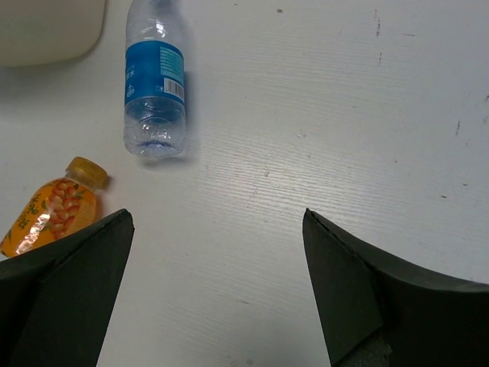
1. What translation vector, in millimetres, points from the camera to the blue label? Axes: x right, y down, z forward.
(-77, -122, 317)
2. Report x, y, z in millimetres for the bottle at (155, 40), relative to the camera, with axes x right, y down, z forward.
(-77, -146, 324)
